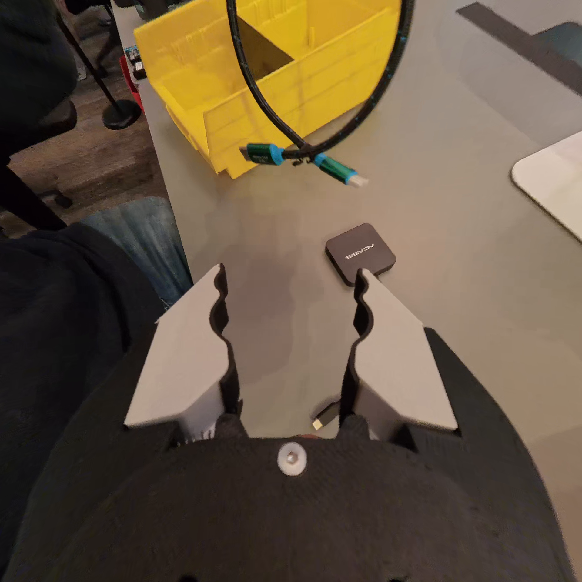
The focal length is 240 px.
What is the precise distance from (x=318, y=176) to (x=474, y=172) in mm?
197

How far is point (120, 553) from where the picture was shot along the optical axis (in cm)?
3.8

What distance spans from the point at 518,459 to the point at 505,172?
37.8cm

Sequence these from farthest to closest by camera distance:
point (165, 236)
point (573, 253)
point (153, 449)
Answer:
point (165, 236) → point (573, 253) → point (153, 449)

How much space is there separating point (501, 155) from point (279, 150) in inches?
12.22

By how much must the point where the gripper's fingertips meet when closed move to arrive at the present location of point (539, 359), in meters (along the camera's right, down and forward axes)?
(0.230, 0.078, 0.074)

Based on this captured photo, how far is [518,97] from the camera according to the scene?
345mm

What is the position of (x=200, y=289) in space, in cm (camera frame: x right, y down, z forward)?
(-4.0, -0.1, 10.8)

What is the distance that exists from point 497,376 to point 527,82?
429mm

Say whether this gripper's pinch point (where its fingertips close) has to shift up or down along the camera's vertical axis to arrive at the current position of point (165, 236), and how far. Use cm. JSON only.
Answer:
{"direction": "up", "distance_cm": 6.4}

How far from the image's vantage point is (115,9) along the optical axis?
60.5 cm

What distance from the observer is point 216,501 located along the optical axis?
0.044 metres

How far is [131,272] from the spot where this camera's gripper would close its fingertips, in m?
0.242

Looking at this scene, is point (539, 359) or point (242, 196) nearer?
point (539, 359)

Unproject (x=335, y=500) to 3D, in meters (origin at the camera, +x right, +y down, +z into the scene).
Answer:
(0.008, 0.038, 0.044)

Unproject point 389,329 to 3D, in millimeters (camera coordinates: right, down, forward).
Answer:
(36, 14, 89)

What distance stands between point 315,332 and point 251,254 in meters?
0.124

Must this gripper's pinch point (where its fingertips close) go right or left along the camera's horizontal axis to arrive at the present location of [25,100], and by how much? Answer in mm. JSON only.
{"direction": "left", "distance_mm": 248}

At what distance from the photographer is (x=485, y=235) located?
0.277m

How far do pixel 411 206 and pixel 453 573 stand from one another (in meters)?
0.326

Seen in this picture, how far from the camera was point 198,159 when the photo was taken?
0.369m

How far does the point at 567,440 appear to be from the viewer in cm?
20.4

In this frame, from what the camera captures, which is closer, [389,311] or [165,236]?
[389,311]

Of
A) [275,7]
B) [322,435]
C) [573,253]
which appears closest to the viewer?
[322,435]

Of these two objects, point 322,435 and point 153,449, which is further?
point 322,435

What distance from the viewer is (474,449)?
5.5cm

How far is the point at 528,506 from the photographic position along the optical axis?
1.85 inches
